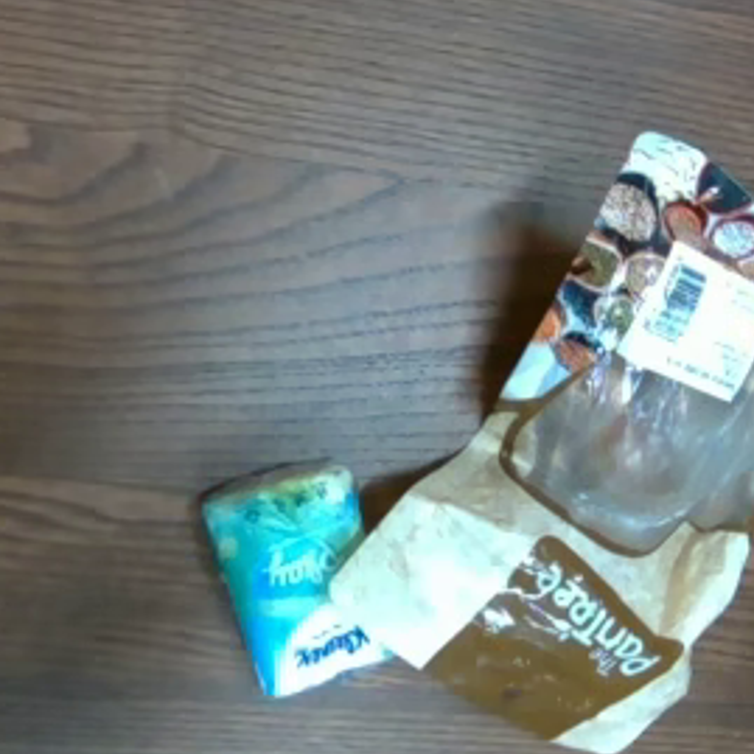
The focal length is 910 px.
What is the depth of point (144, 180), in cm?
31.9
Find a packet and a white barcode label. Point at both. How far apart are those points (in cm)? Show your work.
Packet: at (542, 576), depth: about 30.5 cm
White barcode label: at (690, 340), depth: about 29.6 cm
Offset in the image plane: about 9.0 cm
Depth offset = 30.5 - 29.6 = 0.9 cm
Total distance = sqrt(offset in the image plane^2 + depth offset^2) = sqrt(9.0^2 + 0.9^2) = 9.0 cm
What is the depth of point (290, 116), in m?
0.325
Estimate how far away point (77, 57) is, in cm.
31.1
